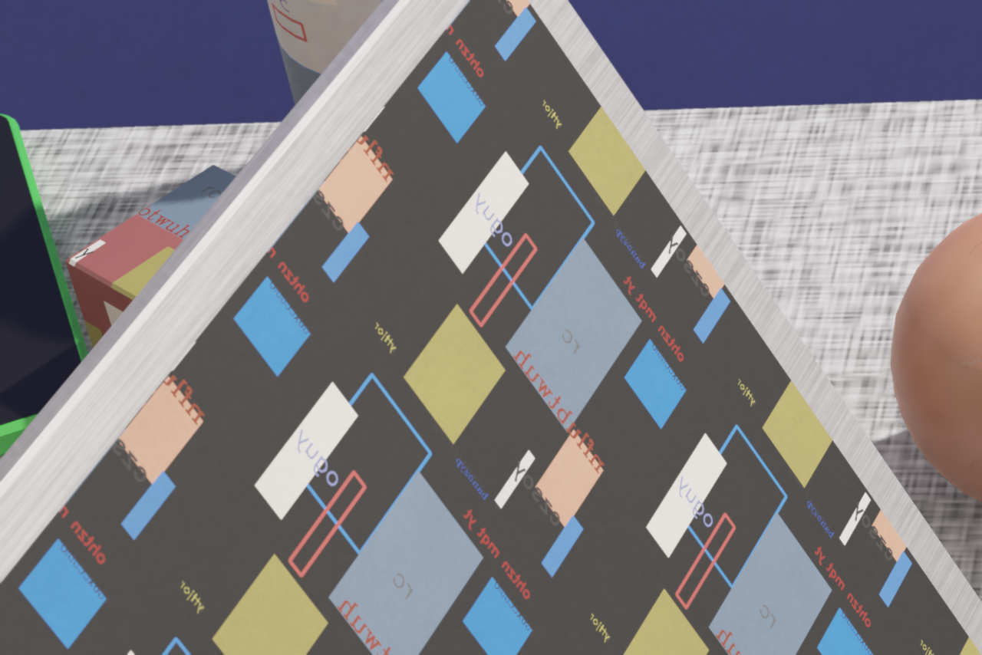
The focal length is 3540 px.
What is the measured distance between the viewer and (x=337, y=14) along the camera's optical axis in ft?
2.653

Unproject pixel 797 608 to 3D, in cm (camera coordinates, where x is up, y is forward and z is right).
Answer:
(-4.9, 61.0, 5.3)

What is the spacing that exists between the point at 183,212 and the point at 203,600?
1.037ft

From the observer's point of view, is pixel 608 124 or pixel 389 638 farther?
pixel 608 124

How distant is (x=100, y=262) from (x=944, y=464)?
207 millimetres

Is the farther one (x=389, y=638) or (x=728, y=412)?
(x=728, y=412)

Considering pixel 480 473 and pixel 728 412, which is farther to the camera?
pixel 728 412

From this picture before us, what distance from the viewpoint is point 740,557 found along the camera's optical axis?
1.976 ft

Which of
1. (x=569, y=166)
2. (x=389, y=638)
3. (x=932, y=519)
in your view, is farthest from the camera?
(x=932, y=519)

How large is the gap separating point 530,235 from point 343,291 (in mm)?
46

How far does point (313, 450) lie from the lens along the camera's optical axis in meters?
0.535

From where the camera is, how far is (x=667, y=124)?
88.5 cm

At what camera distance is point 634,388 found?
592 mm

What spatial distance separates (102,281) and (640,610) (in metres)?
0.258

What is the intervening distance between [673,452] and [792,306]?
22.5cm

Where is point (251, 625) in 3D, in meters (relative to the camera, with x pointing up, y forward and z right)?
(-0.044, 0.518, -0.035)

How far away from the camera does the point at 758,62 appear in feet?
3.261

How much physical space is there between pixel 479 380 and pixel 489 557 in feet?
0.095

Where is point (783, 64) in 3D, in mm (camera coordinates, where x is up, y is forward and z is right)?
(74, 992, 82)

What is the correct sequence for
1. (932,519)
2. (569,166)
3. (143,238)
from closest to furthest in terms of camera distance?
1. (569,166)
2. (932,519)
3. (143,238)

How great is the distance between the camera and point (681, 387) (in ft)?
1.973

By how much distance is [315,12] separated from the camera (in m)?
0.812

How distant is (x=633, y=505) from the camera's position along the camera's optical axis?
0.585 metres
